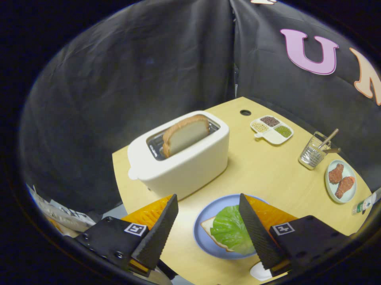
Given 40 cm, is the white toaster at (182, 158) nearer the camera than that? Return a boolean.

True

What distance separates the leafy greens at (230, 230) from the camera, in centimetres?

Roughly 19.6 cm.

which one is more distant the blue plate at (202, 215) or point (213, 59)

Point (213, 59).

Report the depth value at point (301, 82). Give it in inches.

Roughly 14.4 in.

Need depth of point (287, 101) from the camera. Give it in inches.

Roughly 20.1 in.

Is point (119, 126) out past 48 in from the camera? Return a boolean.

False

